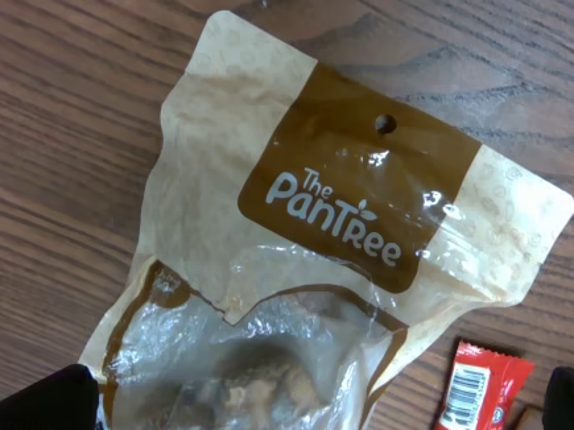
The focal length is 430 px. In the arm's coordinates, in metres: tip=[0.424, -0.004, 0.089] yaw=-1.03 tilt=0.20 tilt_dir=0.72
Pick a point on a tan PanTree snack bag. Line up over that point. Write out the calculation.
Tan PanTree snack bag: at (342, 224)
Spot straight below the gripper: (319, 283)
Gap right in the picture ≈ 0.008 m
Gap up in the picture ≈ 0.022 m
Picture right, in the arm's axes = (cos(yaw), sin(yaw)) = (cos(-1.03), sin(-1.03)) = (0.515, -0.857)
Picture up, in the arm's axes = (-sin(yaw), cos(yaw)) = (0.857, 0.515)
Move = gap right × picture right + gap up × picture up = 0.008 × (0.515, -0.857) + 0.022 × (0.857, 0.515) = (0.023, 0.004) m
New position = tip + move = (0.424, -0.004) + (0.023, 0.004) = (0.447, 0.000) m
Length of the move = √(0.023² + 0.004²) = 0.023 m
Lined up already (within 0.02 m)? 0.023 ≥ 0.02, so no
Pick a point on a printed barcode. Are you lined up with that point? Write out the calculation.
Printed barcode: at (467, 384)
Spot straight below the gripper: (319, 283)
Gap right in the picture ≈ 0.066 m
Gap up in the picture ≈ -0.054 m
Picture right, in the arm's axes = (cos(yaw), sin(yaw)) = (cos(-1.03), sin(-1.03)) = (0.515, -0.857)
Picture up, in the arm's axes = (-sin(yaw), cos(yaw)) = (0.857, 0.515)
Move = gap right × picture right + gap up × picture up = 0.066 × (0.515, -0.857) + (-0.054) × (0.857, 0.515) = (-0.012, -0.084) m
New position = tip + move = (0.424, -0.004) + (-0.012, -0.084) = (0.412, -0.088) m
Length of the move = √((-0.012)² + (-0.084)²) = 0.085 m
Lined up (within 0.02 m)? 0.085 ≥ 0.02, so no
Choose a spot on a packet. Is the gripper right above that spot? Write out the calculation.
Packet: at (491, 373)
Spot straight below the gripper: (319, 283)
Gap right in the picture ≈ 0.076 m
Gap up in the picture ≈ -0.049 m
Picture right, in the arm's axes = (cos(yaw), sin(yaw)) = (cos(-1.03), sin(-1.03)) = (0.515, -0.857)
Picture up, in the arm's axes = (-sin(yaw), cos(yaw)) = (0.857, 0.515)
Move = gap right × picture right + gap up × picture up = 0.076 × (0.515, -0.857) + (-0.049) × (0.857, 0.515) = (-0.003, -0.090) m
New position = tip + move = (0.424, -0.004) + (-0.003, -0.090) = (0.421, -0.094) m
Length of the move = √((-0.003)² + (-0.090)²) = 0.090 m
Lined up (within 0.02 m)? 0.090 ≥ 0.02, so no
